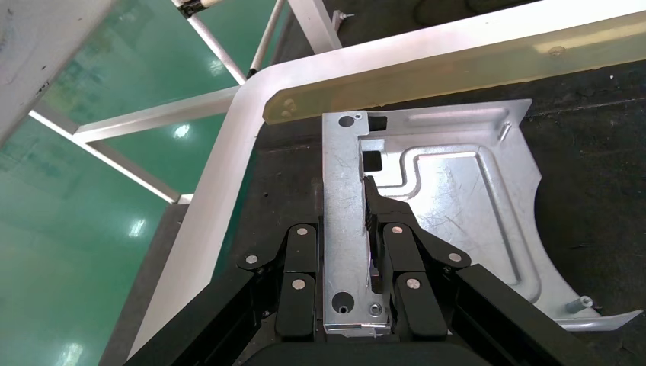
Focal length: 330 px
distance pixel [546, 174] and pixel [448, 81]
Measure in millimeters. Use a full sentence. A straight line from pixel [546, 174] to pixel [448, 81] would be 97 millimeters long.
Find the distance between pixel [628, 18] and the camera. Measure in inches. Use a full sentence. The camera is separated from pixel [628, 18] by 8.3 inches.
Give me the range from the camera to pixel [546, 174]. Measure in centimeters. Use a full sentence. The distance between the lens and pixel [546, 174] is 18.9 centimeters.
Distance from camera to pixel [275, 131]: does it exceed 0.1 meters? yes
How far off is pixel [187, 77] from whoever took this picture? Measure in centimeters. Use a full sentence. The depth of pixel [187, 77] is 97.2 centimeters.
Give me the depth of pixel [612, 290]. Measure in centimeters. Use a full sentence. Looking through the camera, pixel [612, 290] is about 15.2 centimeters away.
